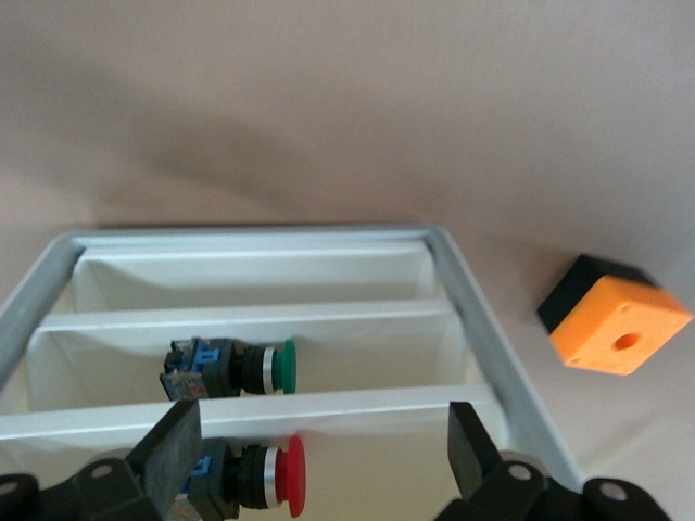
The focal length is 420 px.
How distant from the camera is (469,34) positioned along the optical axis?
9.92 inches

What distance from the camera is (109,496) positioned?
0.306 feet

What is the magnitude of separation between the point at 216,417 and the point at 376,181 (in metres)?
0.191

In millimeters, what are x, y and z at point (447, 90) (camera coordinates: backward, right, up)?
(-272, 63, 113)

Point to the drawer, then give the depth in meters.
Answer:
[262, 327], 0.258 meters

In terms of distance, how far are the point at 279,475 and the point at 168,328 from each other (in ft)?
0.357

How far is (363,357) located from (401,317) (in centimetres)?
4.4

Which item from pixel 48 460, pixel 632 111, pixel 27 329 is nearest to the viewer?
pixel 48 460

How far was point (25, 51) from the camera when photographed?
0.238 meters

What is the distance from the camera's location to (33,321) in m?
0.237

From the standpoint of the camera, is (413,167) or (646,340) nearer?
(413,167)

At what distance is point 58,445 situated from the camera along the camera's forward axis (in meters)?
0.195

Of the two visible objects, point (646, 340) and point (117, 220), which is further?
point (646, 340)

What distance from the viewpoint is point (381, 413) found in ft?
0.691

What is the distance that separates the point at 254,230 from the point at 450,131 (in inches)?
6.17

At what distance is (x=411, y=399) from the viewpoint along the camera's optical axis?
0.213m

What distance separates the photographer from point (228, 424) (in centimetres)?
20.3

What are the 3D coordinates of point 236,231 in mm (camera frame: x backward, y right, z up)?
(-310, -85, 25)
